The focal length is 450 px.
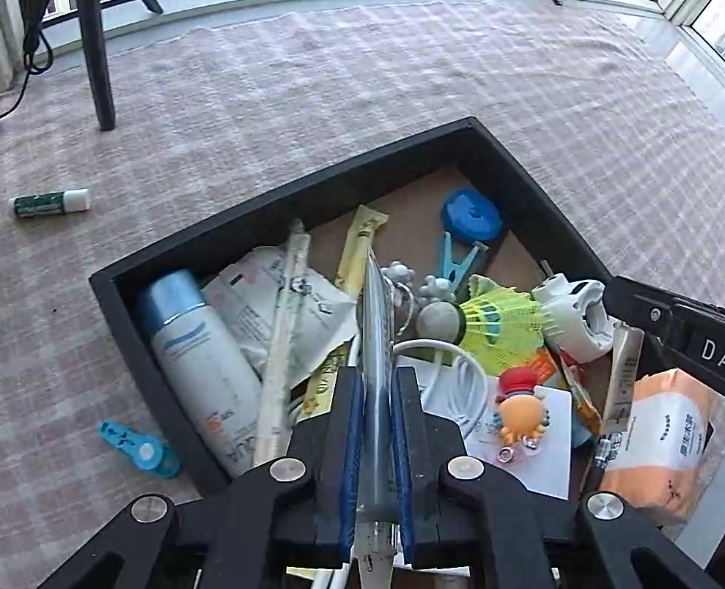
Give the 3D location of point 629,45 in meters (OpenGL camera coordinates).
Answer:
(0.537, 0.493, -0.686)

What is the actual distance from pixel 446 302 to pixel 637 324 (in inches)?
4.40

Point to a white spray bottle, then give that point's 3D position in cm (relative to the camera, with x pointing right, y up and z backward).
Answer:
(195, 360), at (-9.2, -3.7, -23.4)

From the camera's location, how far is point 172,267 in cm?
25.2

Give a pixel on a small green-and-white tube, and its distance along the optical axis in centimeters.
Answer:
[50, 204], 26.4 centimeters

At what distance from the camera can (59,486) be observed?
8.19 inches

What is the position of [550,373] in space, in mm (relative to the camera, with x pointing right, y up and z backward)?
(125, -55, -280)

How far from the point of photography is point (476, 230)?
0.341 meters

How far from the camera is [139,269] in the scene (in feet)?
0.771

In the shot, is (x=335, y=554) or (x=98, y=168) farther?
(x=98, y=168)

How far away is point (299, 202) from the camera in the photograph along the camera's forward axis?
28.9 cm

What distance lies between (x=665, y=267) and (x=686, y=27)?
118.7cm

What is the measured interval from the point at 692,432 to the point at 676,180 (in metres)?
0.433

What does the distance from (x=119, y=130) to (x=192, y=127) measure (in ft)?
0.211

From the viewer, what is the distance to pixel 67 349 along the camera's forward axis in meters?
0.243

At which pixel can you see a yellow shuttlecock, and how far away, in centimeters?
(495, 323), 25.7 centimeters

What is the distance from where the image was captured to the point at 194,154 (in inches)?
12.85

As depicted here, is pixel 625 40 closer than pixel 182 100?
No

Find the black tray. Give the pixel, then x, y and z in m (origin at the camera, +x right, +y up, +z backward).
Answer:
(297, 198), at (-0.042, 0.062, -0.285)

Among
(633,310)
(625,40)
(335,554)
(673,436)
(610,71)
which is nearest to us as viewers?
(335,554)

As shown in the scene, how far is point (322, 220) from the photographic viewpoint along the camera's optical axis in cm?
32.2
